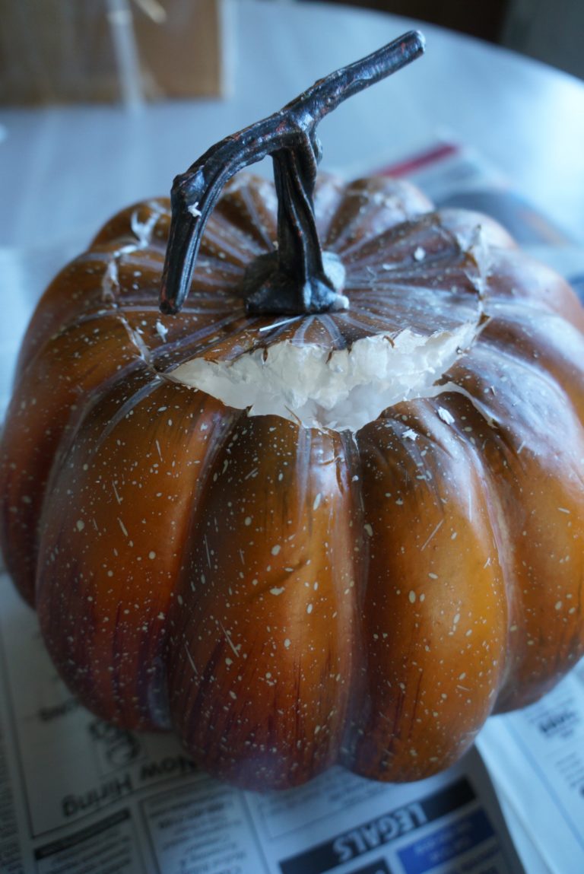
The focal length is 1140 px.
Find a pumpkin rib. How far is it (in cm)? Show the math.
Pixel: (417, 593)
Opposite edges: (420, 777), (427, 399)
Apparent size = √((427 - 420)² + (777 - 399)²) = 378 px
Physical size ≈ 15.5 cm
Distance from the camera = focal length × physical size / apparent size = 1140 × 15.5 / 378 = 46.7 cm
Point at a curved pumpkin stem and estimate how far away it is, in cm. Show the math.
Pixel: (293, 191)
Opposite edges: (176, 311), (412, 30)
Apparent size = √((412 - 176)² + (311 - 30)²) = 367 px
Physical size ≈ 15.0 cm
Distance from the camera = focal length × physical size / apparent size = 1140 × 15.0 / 367 = 46.6 cm
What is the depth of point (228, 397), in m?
0.471
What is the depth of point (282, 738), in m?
0.477
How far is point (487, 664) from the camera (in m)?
0.476
